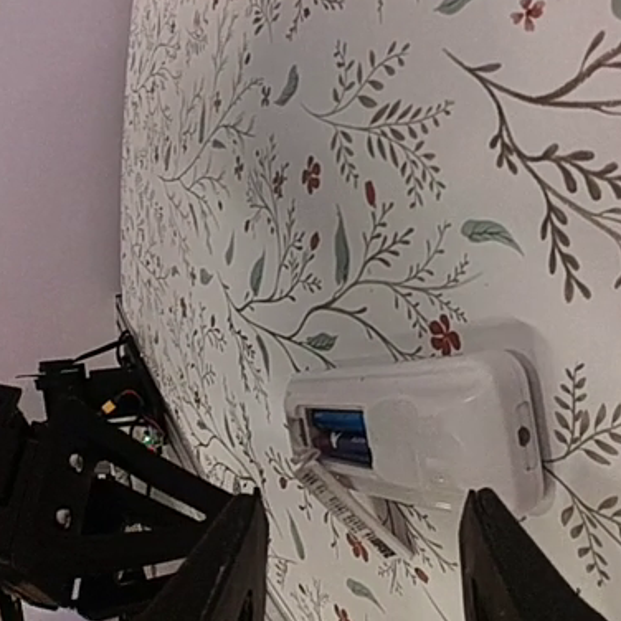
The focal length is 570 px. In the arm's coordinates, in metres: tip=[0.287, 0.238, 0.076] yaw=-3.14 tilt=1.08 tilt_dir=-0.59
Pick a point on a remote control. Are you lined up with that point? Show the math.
Remote control: at (459, 428)
Spot straight below the gripper: (584, 438)
Gap right in the image ≈ -0.026 m
Gap up in the image ≈ 0.003 m
Image right, in the arm's axes = (cos(yaw), sin(yaw)) = (cos(-3.14), sin(-3.14)) = (-1.000, -0.002)
Image up, in the arm's axes = (-sin(yaw), cos(yaw)) = (0.002, -1.000)
Move = gap right · image right + gap up · image up = -0.026 · (-1.000, -0.002) + 0.003 · (0.002, -1.000) = (0.026, -0.003) m
Goal = tip + move = (0.287, 0.238) + (0.026, -0.003) = (0.313, 0.235) m
Length of the move = √(0.026² + (-0.003)²) = 0.026 m
Lined up (within 0.02 m)? 0.026 ≥ 0.02, so no
